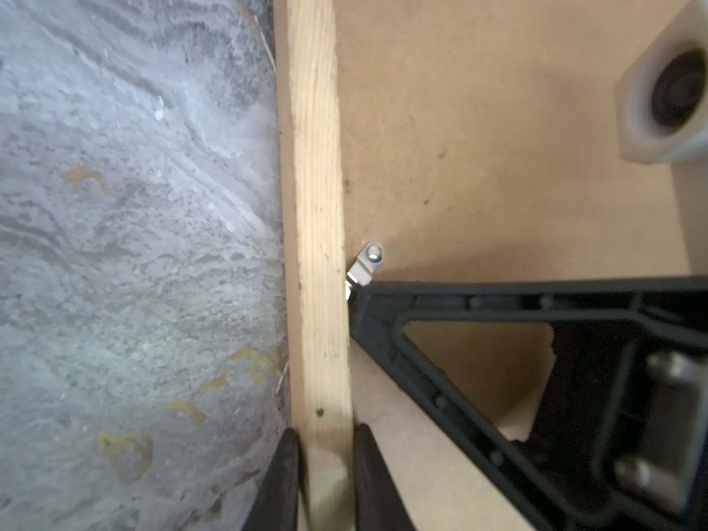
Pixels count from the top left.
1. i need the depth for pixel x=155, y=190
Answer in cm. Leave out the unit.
8.5
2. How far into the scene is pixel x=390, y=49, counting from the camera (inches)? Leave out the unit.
4.1
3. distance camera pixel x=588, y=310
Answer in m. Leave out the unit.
0.073
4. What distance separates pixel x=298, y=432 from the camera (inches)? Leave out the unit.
3.3
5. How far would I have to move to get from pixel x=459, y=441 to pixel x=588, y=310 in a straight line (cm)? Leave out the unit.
4.1
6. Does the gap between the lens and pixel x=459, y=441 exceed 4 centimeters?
yes
